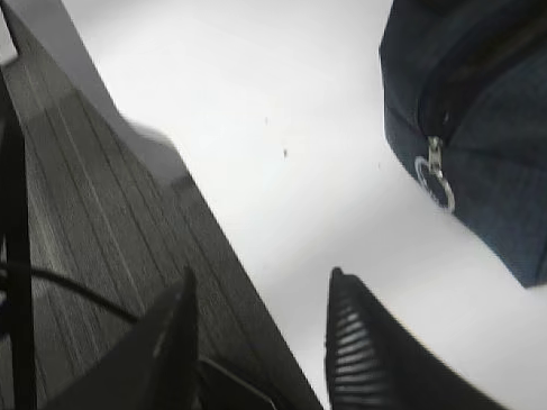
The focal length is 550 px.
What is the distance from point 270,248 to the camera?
355 millimetres

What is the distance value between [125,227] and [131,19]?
833 mm

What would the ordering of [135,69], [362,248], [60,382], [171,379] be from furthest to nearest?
1. [60,382]
2. [135,69]
3. [362,248]
4. [171,379]

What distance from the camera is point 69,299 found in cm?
122.2

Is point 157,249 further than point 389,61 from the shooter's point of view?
Yes

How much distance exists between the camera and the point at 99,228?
1284mm

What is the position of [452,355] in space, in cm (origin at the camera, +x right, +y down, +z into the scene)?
(9.5, 8.0, 29.9)

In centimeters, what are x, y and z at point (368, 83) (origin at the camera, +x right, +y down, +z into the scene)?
(6.8, -8.7, 39.4)

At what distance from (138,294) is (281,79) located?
86.6 cm

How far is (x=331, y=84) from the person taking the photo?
402mm

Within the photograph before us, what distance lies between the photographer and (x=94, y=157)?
54.85 inches

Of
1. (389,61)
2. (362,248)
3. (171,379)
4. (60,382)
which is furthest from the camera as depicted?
(60,382)

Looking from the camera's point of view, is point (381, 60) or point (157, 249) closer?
point (381, 60)

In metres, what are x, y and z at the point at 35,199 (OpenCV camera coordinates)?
(-0.597, -0.014, 1.381)

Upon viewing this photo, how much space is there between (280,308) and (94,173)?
113.5 cm

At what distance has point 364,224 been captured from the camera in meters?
0.346

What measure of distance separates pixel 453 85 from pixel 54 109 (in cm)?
147.6

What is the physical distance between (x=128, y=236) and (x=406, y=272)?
101.3 cm

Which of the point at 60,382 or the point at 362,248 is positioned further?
the point at 60,382

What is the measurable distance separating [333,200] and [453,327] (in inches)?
4.19

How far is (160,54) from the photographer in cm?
46.3

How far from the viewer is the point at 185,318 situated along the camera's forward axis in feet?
0.331

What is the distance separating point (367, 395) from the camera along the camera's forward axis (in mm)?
85
